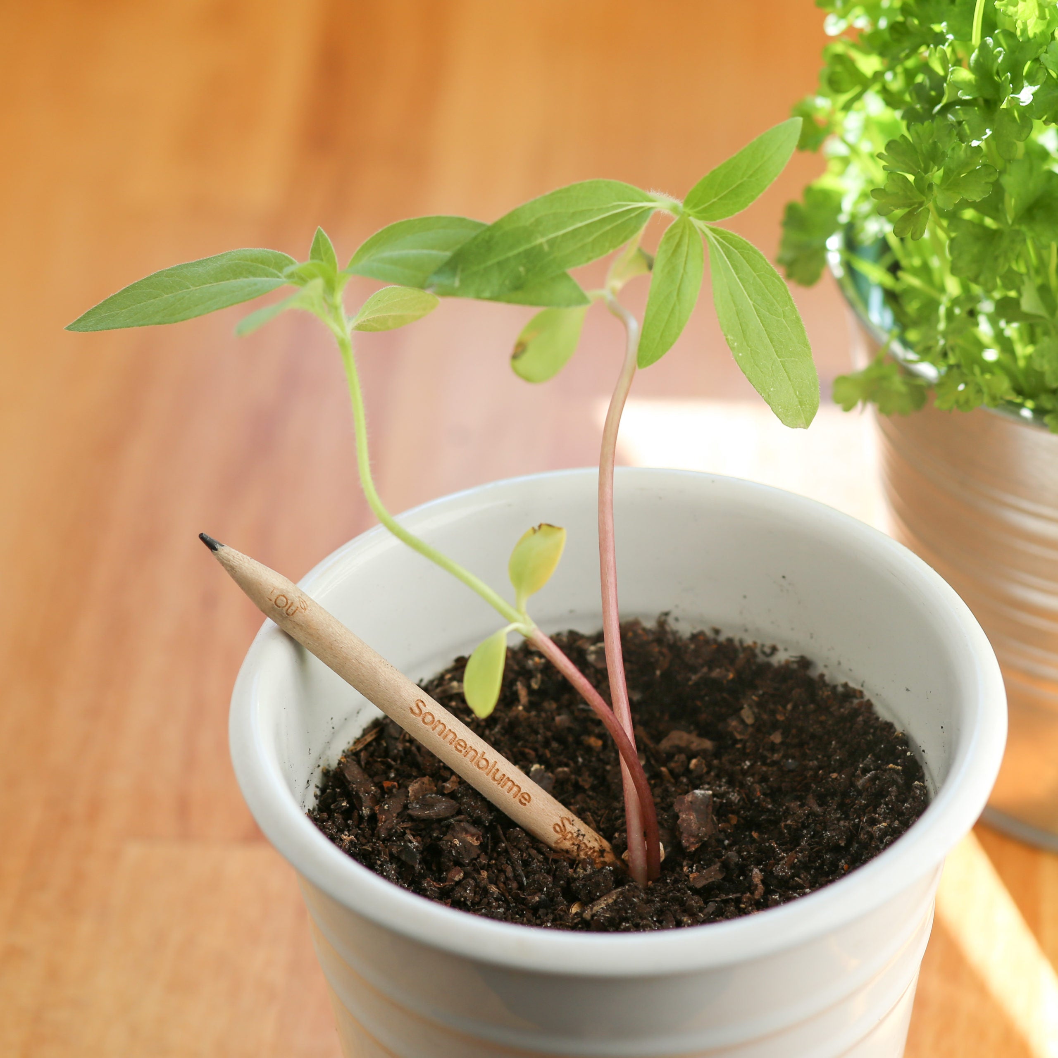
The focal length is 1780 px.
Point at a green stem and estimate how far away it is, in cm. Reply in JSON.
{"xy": [375, 499], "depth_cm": 28.1}
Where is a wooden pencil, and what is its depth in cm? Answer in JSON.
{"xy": [412, 708], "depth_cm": 29.1}
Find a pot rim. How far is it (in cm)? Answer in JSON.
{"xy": [658, 944], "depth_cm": 24.1}
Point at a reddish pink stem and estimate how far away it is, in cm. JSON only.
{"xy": [611, 578], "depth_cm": 30.3}
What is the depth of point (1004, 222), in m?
0.34
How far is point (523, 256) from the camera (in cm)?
27.9
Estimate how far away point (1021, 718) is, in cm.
40.7
